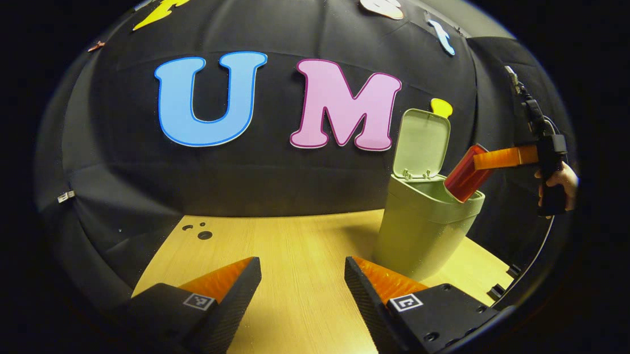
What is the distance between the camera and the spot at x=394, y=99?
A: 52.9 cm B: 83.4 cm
A
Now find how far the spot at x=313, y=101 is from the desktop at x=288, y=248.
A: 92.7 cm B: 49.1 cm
B
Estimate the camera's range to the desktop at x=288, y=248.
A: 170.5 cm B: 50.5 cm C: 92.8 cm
B
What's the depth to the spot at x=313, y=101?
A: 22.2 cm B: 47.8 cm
B
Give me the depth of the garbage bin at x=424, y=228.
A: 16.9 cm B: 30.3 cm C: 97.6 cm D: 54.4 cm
B
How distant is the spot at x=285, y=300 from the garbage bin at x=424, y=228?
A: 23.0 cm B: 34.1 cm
B
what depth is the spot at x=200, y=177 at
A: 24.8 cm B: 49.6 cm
B
